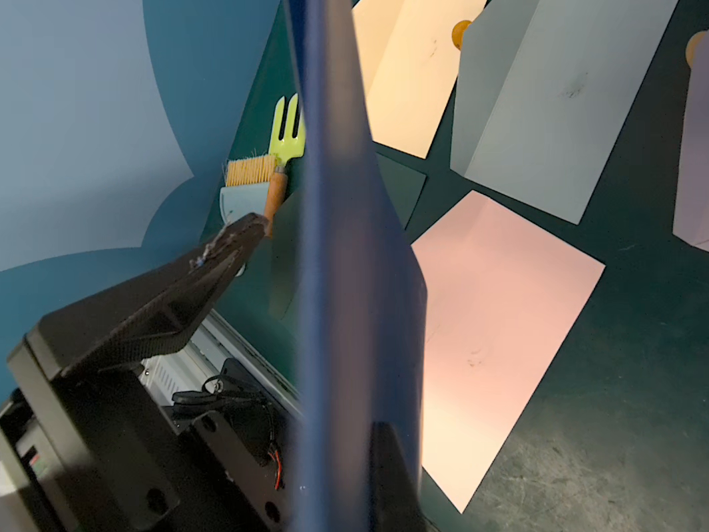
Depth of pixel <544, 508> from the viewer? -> 36.1 centimeters
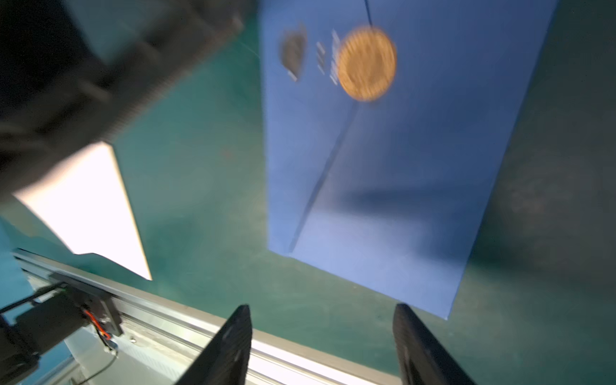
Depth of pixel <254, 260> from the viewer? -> 18.2 centimeters
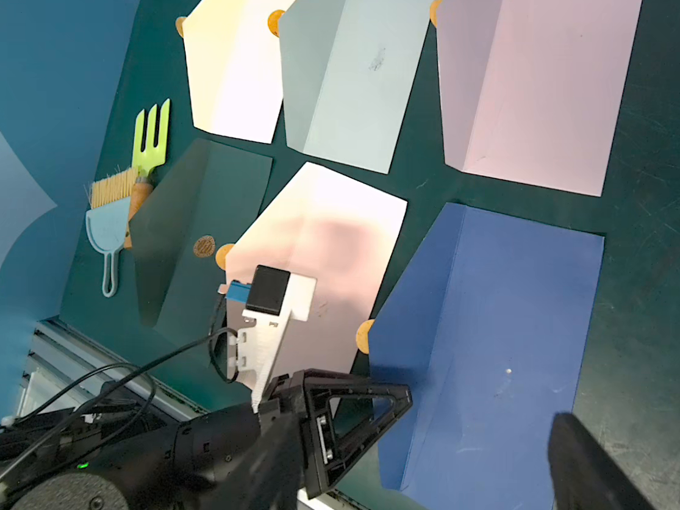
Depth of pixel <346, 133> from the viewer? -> 41.5 centimeters
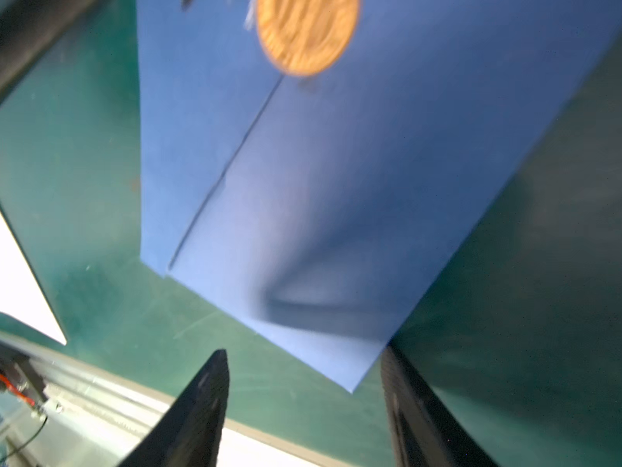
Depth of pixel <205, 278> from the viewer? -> 11.7 centimeters
